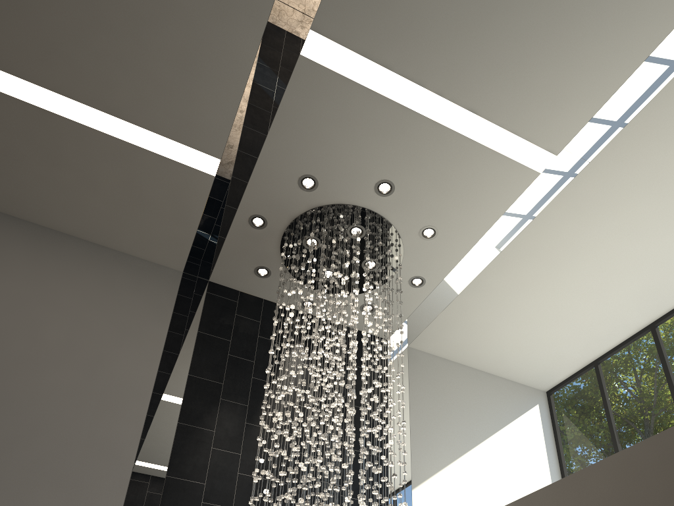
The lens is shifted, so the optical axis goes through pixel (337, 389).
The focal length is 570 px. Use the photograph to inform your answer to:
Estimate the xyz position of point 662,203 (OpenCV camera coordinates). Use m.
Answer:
(3.05, -1.74, 5.32)

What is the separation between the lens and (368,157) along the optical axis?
16.5 feet

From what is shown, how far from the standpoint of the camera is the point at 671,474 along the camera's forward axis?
349 centimetres

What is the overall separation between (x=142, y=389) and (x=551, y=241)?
434 centimetres

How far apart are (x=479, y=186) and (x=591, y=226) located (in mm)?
1267

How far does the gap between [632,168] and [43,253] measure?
566cm

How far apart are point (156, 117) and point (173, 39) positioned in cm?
70

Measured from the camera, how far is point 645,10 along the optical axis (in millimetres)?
3955

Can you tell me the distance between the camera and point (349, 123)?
15.7ft

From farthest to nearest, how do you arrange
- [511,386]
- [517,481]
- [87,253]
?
[511,386] > [517,481] > [87,253]

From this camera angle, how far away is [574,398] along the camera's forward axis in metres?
7.64

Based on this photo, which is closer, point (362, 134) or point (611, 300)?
point (362, 134)

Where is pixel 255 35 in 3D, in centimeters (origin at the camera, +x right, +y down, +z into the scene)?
(-61, -262, 421)

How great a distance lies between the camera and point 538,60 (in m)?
4.27

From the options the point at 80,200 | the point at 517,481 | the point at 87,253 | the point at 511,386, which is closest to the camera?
the point at 80,200

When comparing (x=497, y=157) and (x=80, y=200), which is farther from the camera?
(x=80, y=200)

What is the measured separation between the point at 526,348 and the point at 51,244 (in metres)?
5.64

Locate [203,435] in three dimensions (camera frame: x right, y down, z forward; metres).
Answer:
(-1.31, 0.45, 5.55)

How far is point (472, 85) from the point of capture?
4.45 meters

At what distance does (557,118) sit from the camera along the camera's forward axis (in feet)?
15.3

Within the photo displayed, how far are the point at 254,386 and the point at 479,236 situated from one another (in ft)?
9.18

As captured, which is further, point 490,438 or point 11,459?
point 490,438

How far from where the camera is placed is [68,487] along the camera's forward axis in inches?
189
